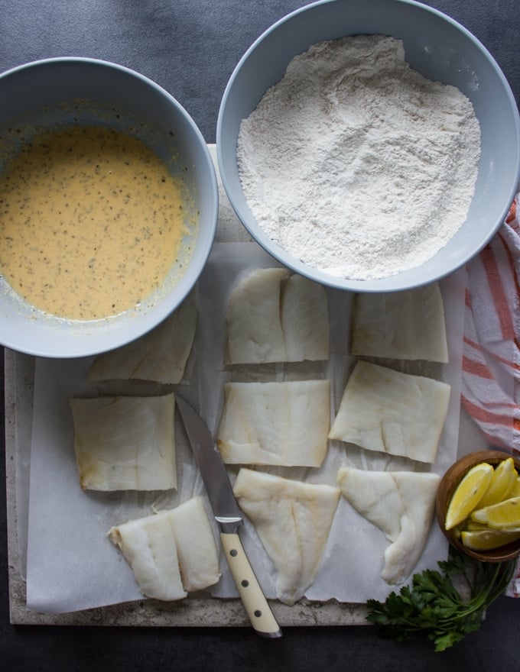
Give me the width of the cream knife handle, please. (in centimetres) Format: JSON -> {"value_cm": 2}
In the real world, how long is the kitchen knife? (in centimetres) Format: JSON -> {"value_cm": 22}
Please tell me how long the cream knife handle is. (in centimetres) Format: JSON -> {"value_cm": 10}
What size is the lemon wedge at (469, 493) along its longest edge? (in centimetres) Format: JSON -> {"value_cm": 6}
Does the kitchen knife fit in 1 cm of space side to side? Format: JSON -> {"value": false}
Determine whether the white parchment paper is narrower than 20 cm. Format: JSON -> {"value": false}
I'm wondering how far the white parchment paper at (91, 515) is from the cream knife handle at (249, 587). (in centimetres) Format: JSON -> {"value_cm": 16}
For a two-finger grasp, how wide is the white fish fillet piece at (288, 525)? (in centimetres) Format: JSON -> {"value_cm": 7}
